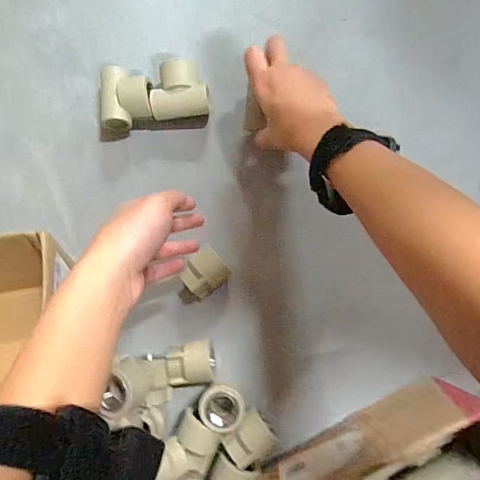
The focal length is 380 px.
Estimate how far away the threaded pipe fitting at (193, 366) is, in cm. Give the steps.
Edge pixels: (165, 363), (215, 363)
True span ≈ 5.4 cm
Span in pixels = 215 - 165 = 50 px
Depth = focal length × true span / span in pixels = 380 × 5.4 / 50 = 41.0 cm
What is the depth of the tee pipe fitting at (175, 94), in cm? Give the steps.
Edge pixels: (178, 59), (178, 119)
True span ≈ 6.8 cm
Span in pixels = 119 - 59 = 60 px
Depth = focal length × true span / span in pixels = 380 × 6.8 / 60 = 43.1 cm
